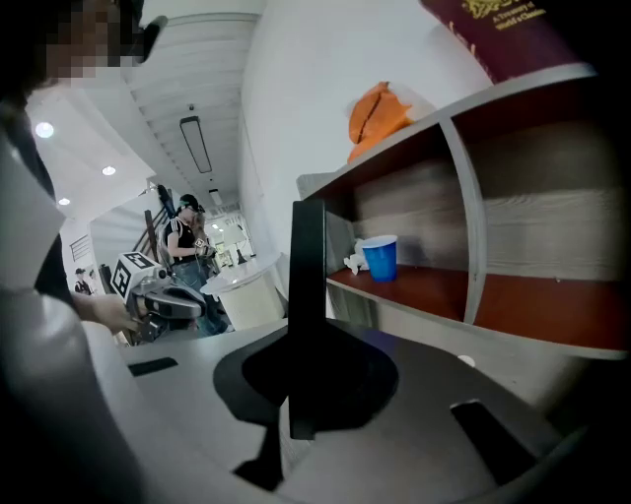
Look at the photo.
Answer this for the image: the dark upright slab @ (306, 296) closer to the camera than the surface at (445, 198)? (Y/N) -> Y
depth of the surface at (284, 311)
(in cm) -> 168.2 centimetres
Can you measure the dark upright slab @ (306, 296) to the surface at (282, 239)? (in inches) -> 43.4 inches
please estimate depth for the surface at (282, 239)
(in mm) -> 1166 millimetres
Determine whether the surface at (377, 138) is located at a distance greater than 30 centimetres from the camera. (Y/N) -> N
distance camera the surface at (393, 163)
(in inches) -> 8.1 inches
